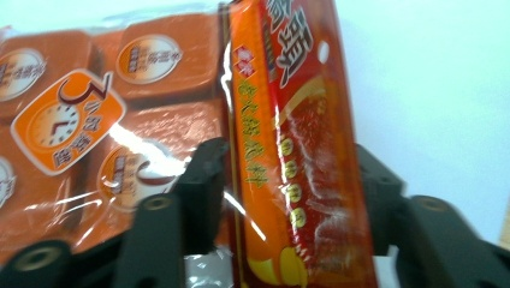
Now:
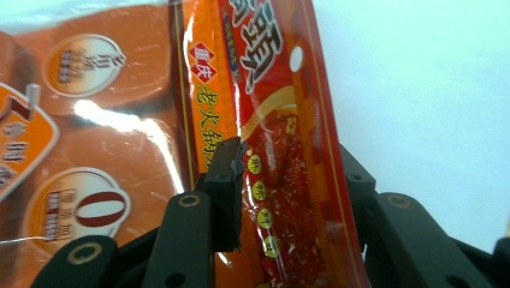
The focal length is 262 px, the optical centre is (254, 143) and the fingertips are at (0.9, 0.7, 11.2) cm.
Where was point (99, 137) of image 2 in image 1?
[158, 115]
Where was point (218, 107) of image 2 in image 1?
[256, 99]
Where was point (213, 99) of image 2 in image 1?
[252, 92]
